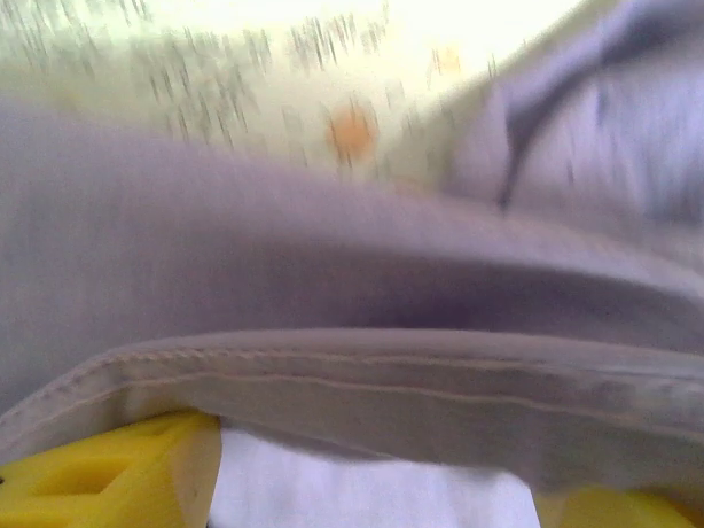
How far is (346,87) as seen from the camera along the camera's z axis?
158 millimetres

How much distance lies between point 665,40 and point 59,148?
229 millimetres

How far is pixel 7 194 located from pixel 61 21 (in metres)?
0.06

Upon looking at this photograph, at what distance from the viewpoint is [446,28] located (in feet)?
0.55

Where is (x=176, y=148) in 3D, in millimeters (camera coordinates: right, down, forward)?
(-55, -36, 140)

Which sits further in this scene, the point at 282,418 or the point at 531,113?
the point at 531,113

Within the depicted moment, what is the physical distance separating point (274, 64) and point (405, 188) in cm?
6.3

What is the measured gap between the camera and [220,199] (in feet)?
0.45

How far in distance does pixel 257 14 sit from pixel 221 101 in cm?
3.3

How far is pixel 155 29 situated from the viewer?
0.467ft

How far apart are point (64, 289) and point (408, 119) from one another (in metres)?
0.13

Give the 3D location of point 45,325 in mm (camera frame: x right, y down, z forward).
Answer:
(-90, 18, 132)

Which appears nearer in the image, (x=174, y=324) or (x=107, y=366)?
(x=107, y=366)

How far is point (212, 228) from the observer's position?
138mm

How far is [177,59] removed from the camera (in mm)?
144

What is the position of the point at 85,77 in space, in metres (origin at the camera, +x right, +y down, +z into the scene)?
(-0.082, -0.057, 0.138)

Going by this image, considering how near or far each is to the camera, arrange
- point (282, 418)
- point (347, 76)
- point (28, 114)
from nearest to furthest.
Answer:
point (282, 418) < point (28, 114) < point (347, 76)

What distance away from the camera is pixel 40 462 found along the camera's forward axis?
0.232ft

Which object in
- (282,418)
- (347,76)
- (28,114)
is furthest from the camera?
(347,76)

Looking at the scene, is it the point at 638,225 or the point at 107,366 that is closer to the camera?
the point at 107,366

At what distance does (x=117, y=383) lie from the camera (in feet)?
0.26

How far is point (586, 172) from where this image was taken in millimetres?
161

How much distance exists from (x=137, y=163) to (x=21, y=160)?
0.03 m
